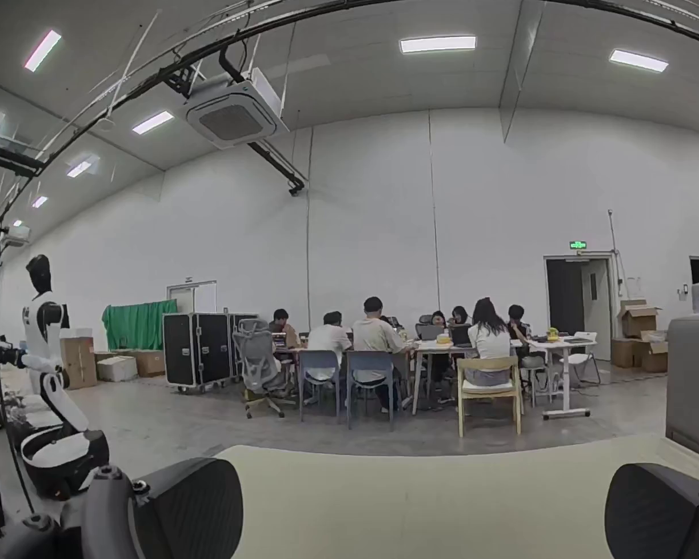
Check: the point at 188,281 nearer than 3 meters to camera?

No

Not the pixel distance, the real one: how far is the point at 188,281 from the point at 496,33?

About 8.10 meters

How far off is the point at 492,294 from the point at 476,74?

About 4.24 meters

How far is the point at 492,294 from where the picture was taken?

About 5.54 meters

